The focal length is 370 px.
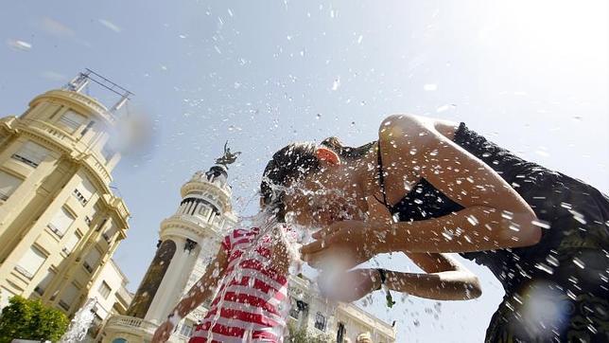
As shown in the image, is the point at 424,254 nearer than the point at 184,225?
Yes

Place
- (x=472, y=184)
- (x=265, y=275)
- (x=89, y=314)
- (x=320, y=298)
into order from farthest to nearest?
(x=89, y=314) > (x=265, y=275) > (x=320, y=298) > (x=472, y=184)

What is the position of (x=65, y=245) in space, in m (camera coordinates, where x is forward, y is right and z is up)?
(33.03, -21.53, -6.69)

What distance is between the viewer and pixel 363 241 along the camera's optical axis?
162cm

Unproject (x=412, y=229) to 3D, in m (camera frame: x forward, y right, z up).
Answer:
(1.60, 0.47, -0.25)

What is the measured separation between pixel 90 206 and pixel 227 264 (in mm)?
38375

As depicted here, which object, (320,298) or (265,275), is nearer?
(320,298)

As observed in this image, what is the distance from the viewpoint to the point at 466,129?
7.13ft

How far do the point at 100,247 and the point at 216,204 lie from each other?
14.1m

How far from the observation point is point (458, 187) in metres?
1.72

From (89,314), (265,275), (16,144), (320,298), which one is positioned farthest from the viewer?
(89,314)

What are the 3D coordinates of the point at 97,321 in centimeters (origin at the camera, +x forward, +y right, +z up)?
(3931, -2218, -1609)

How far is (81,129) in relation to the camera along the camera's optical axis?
116ft

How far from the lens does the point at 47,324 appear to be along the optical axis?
24.2 metres

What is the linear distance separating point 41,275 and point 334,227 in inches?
1448

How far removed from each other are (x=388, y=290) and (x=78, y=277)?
41714 mm

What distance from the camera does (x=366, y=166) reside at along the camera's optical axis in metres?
2.47

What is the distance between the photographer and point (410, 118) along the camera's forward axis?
1.97 meters

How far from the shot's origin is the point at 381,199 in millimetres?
2465

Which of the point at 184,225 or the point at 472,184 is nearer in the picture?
the point at 472,184

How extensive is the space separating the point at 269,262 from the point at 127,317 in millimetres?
31885

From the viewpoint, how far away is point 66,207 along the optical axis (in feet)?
108

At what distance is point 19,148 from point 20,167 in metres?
2.03
